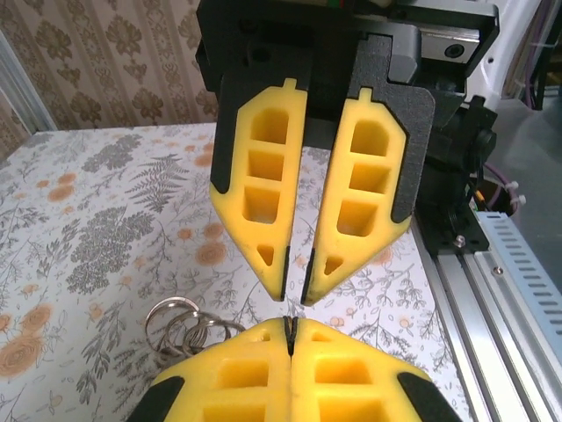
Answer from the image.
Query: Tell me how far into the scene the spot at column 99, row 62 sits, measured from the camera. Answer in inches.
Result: around 26.5 in
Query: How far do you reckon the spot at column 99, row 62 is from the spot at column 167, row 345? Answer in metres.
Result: around 0.597 m
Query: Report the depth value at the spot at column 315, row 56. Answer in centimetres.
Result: around 11.4 cm
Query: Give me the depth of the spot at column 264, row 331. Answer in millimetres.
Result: around 82 mm
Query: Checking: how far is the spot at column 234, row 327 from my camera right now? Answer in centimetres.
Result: around 35.1 cm
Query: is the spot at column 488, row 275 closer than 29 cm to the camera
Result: nope
